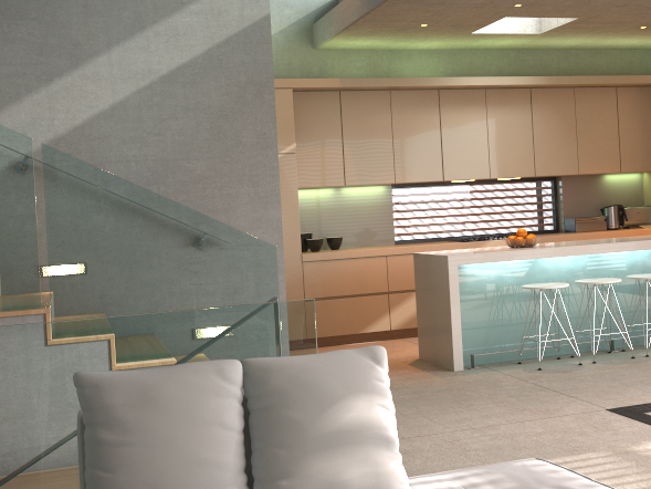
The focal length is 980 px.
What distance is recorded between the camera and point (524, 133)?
10149 mm

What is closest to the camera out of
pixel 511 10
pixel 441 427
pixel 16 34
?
pixel 441 427

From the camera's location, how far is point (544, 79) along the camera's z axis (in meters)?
9.94

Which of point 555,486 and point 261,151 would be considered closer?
point 555,486

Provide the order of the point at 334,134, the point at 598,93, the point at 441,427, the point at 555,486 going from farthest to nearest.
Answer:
1. the point at 598,93
2. the point at 334,134
3. the point at 441,427
4. the point at 555,486

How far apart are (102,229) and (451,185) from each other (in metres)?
5.58

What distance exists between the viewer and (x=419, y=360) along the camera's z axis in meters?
8.25

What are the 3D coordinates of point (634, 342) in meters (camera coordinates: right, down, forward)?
(2.63, 0.84, 8.15)

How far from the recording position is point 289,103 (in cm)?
928

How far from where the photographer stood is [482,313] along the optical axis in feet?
25.6

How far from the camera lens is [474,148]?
1001 centimetres

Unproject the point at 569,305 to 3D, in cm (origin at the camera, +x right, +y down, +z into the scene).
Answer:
(203, 51, 799)

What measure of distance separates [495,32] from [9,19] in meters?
4.70

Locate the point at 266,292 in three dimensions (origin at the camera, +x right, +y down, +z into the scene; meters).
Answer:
(-0.34, 0.28, 5.84)

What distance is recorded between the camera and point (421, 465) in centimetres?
495

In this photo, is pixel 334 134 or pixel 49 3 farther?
pixel 334 134

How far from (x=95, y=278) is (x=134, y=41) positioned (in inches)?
81.9

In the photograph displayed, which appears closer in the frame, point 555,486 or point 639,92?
point 555,486

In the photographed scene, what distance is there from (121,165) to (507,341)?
3.32 metres

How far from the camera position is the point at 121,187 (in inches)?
221

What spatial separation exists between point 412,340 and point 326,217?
157 centimetres

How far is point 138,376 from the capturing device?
2.94 meters

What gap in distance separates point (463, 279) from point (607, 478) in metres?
3.40
